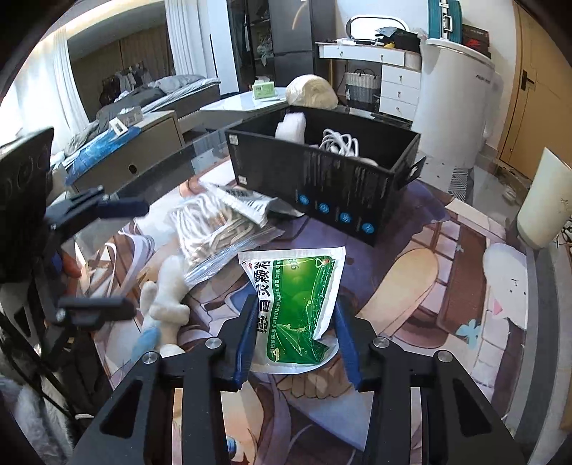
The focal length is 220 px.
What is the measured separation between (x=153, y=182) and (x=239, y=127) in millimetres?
207

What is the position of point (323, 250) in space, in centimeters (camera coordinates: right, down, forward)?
(1.6, 0.2, 13.5)

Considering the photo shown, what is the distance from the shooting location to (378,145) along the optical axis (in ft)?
0.729

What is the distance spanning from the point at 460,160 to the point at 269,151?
335 mm

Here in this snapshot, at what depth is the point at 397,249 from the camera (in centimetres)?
18.0

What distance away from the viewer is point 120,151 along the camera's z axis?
0.457 m

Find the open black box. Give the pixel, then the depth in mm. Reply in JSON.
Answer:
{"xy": [322, 179], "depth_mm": 169}

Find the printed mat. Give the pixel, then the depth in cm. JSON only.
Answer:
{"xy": [411, 286], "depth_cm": 15.5}

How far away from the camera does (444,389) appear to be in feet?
0.158

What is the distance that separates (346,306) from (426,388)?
0.058 m

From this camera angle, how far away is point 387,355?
0.226 ft

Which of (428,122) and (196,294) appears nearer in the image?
(196,294)

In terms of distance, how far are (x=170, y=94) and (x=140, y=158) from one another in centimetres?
130.4

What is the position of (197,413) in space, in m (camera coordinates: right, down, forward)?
(-0.028, 0.047, 0.044)

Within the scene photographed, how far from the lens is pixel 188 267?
153mm

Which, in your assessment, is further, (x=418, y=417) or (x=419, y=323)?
(x=419, y=323)

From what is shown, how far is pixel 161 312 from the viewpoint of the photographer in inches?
4.79

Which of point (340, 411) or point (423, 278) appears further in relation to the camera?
point (423, 278)

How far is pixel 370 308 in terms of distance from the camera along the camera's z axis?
14.7 cm

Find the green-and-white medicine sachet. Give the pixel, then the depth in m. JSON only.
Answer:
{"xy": [299, 308], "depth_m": 0.114}
